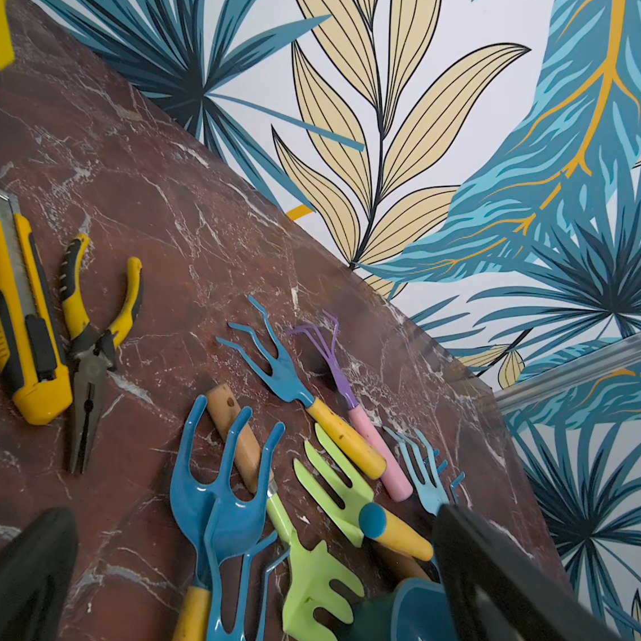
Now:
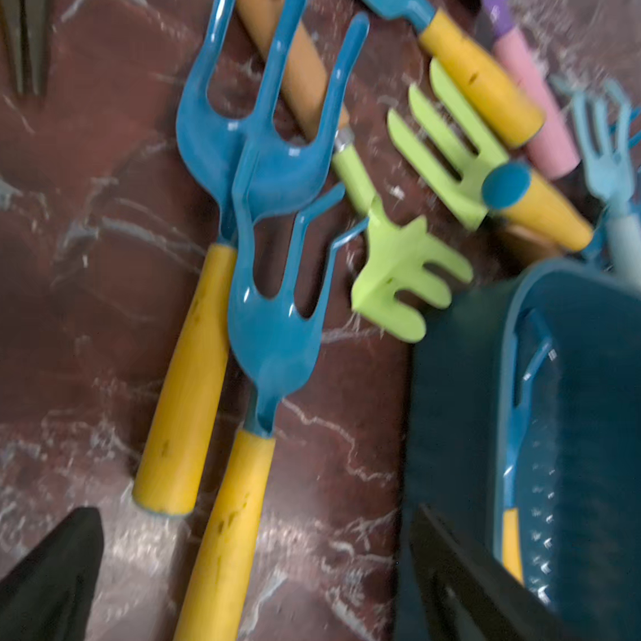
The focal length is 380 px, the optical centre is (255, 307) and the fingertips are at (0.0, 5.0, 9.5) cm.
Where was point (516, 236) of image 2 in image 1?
[386, 550]
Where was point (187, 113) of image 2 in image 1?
[177, 481]
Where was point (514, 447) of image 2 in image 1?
out of view
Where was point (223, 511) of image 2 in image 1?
out of view
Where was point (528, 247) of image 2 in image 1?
[395, 557]
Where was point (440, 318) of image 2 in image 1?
[346, 632]
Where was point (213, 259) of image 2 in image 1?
[193, 601]
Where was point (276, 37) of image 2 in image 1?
[231, 429]
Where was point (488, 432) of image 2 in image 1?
out of view
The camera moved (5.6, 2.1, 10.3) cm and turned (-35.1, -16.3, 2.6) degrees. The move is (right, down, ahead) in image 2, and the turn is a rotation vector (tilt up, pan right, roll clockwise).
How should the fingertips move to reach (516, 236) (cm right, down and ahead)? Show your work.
In image 1: (386, 550)
Lens distortion: small, but non-square pixels can throw off triangulation
Depth ≈ 25.4 cm
Right of the camera ≈ 17.5 cm
Down from the camera ≈ -4.4 cm
From the fingertips = (right, down, depth) − fingertips = (17.5, -4.4, 25.4) − (0.0, 5.0, 9.5) = (17.5, -9.4, 15.9) cm
Would the fingertips close on that exact spot? no
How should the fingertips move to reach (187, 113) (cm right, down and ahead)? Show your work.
In image 1: (177, 481)
Lens distortion: small, but non-square pixels can throw off triangulation
Depth ≈ 16.3 cm
Right of the camera ≈ -2.9 cm
Down from the camera ≈ -7.8 cm
From the fingertips = (right, down, depth) − fingertips = (-2.9, -7.8, 16.3) − (0.0, 5.0, 9.5) = (-2.9, -12.8, 6.8) cm
Would the fingertips close on that exact spot? no
